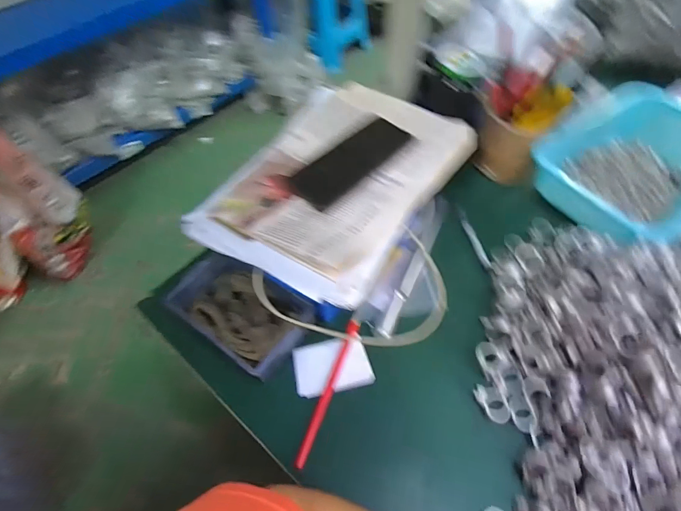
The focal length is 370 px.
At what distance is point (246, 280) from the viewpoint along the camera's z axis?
42.6 cm

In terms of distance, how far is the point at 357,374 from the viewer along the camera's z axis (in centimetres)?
41.3

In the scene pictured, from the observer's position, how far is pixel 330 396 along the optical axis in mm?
398

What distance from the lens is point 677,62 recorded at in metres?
0.634

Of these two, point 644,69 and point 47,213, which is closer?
point 644,69

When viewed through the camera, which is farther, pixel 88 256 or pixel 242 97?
pixel 242 97

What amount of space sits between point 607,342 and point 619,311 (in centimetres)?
3.6

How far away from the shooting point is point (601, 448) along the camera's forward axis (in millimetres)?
331

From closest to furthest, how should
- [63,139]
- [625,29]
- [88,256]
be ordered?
[625,29]
[88,256]
[63,139]

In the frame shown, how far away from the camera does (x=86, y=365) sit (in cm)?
139.7

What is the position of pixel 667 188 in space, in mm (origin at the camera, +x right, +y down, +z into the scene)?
(463, -94, 511)

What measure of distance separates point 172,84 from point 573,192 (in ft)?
5.569

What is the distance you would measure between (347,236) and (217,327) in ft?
0.537

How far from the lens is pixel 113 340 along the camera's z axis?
1476 millimetres

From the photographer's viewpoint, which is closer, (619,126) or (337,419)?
(337,419)

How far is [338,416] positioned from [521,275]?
27.8 centimetres

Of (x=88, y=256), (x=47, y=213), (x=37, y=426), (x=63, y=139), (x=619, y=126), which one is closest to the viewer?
(x=619, y=126)

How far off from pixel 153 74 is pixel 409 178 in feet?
5.156

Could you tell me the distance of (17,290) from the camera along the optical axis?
1.558m

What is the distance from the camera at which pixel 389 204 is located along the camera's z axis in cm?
42.1

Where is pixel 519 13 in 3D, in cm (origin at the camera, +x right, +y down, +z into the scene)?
(27.6, -37.1, 56.2)

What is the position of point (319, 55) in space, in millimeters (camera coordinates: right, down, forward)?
(-106, -1021, 1881)

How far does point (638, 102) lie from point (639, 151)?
7.9 cm
